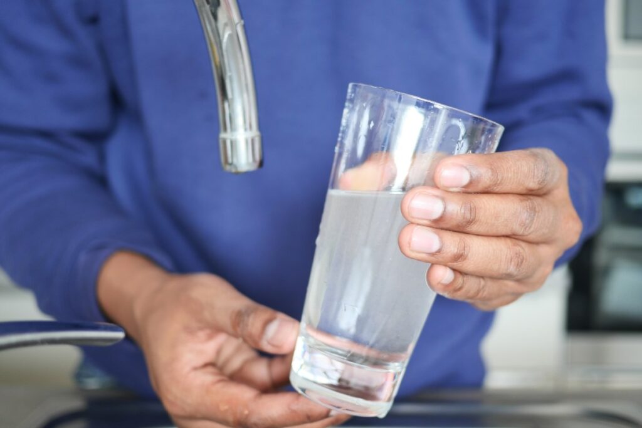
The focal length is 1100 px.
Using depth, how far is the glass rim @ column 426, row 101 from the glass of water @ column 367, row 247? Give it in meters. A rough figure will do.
0.07 m.
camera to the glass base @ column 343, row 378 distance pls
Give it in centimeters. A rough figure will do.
51 cm.
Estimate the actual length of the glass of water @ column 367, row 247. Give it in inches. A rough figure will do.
6 in.
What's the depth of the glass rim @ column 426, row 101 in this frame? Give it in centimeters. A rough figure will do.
47 cm.
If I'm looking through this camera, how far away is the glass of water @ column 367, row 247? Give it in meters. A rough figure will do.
0.49 m.
